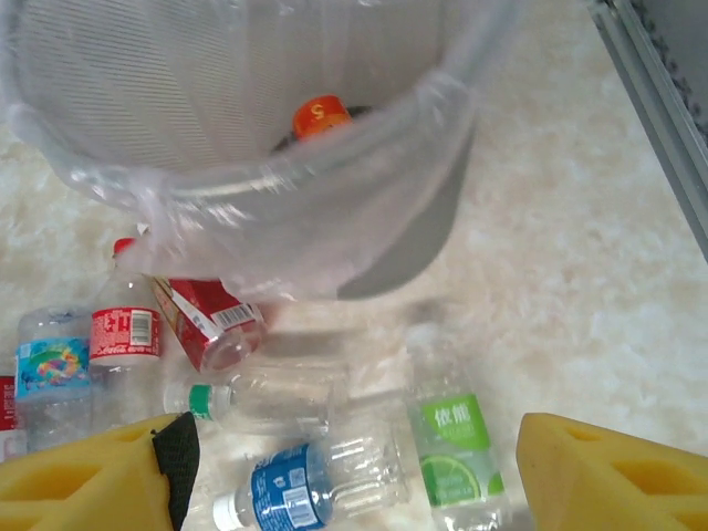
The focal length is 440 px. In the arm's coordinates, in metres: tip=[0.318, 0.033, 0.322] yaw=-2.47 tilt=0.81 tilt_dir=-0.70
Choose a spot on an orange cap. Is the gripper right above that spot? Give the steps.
Orange cap: at (322, 116)
Going straight down, the gripper lands at: (424, 425)
Gap right in the image: about -0.077 m
Gap up in the image: about 0.273 m
Image right, in the arm's axes = (cos(yaw), sin(yaw)) = (cos(-2.47), sin(-2.47)) = (-0.783, -0.622)
Image up, in the arm's axes = (-sin(yaw), cos(yaw)) = (0.622, -0.783)
Move = gap right * image right + gap up * image up = -0.077 * (-0.783, -0.622) + 0.273 * (0.622, -0.783) = (0.230, -0.166) m
New position = tip + move = (0.318, 0.033) + (0.230, -0.166) = (0.548, -0.133) m
Length of the move = sqrt(0.230^2 + (-0.166)^2) = 0.284 m
Lined up (within 0.02 m)? 0.284 >= 0.02, so no
